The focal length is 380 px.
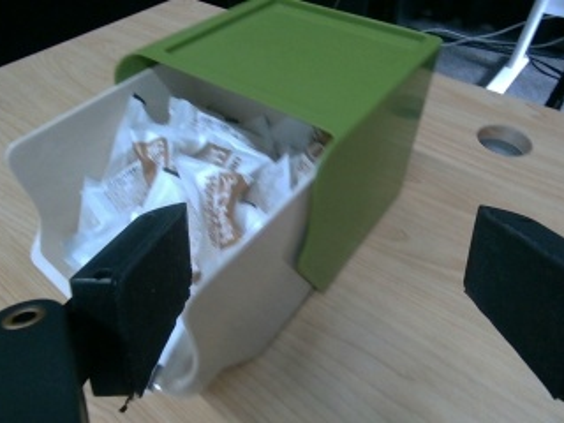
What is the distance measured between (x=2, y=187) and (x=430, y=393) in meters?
0.369

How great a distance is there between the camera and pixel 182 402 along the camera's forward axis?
0.213 metres

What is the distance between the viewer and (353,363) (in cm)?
22.5

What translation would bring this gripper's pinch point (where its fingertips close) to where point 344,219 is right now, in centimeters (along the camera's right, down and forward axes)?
(2.6, -0.2, 11.3)

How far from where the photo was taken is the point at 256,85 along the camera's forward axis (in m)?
0.199

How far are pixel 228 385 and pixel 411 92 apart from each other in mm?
200

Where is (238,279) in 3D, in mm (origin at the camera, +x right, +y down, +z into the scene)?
(-17, 27, 155)

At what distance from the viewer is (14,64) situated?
0.489 metres

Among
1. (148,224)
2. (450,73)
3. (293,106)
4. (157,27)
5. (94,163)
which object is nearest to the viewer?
(148,224)

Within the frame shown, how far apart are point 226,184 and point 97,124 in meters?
0.084

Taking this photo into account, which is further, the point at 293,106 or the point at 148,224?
the point at 293,106

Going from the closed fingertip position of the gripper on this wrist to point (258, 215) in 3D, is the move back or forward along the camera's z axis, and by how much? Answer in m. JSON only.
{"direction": "forward", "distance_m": 0.085}

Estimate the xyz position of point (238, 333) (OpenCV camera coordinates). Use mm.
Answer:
(-21, 59, 183)

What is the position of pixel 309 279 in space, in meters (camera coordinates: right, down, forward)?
(0.016, 0.039, 0.222)

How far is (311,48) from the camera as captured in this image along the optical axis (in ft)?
0.754

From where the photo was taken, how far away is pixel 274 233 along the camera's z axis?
6.43 inches

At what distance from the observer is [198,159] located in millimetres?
216

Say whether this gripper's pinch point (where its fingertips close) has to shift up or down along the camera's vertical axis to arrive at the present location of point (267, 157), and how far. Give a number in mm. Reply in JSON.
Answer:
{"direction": "up", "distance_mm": 38}

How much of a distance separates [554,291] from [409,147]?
0.221 meters

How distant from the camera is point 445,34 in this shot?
5.933 ft

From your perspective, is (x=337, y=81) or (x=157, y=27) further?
(x=157, y=27)

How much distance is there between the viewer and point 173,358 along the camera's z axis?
0.164 meters

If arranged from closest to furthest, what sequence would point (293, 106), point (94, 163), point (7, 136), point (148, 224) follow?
1. point (148, 224)
2. point (293, 106)
3. point (94, 163)
4. point (7, 136)

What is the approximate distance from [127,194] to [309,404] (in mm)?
153

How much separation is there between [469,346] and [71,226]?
0.252 metres

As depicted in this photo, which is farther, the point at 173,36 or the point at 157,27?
the point at 157,27

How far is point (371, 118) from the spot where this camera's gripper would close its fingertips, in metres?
0.097
